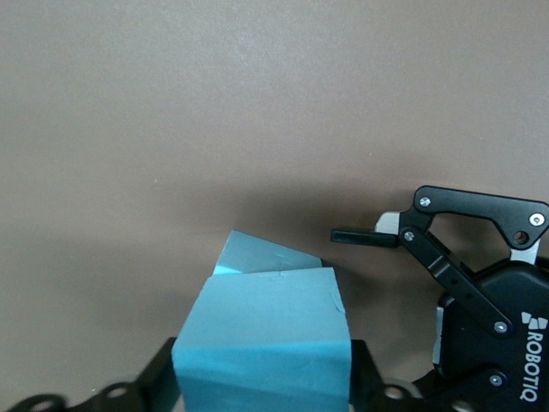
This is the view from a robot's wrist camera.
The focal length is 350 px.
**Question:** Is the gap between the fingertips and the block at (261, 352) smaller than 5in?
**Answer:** Yep.

